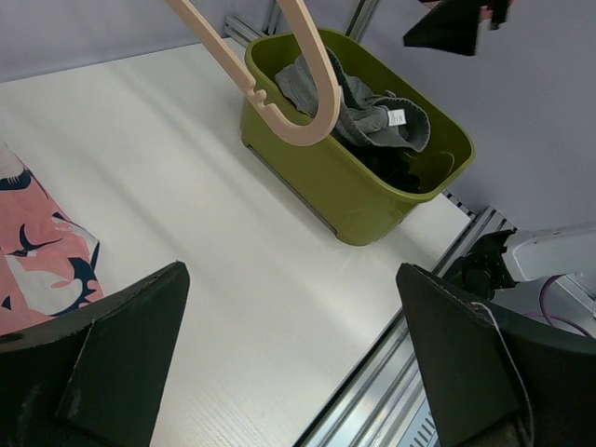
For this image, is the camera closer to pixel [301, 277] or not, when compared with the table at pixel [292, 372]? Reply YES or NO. NO.
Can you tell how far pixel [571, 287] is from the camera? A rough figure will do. About 76 centimeters.
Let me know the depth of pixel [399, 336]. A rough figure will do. About 56 centimeters.
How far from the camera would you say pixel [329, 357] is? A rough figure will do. About 50 centimeters.
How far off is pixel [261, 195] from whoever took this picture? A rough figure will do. About 63 centimeters.
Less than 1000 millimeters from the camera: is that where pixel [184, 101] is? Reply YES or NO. YES.
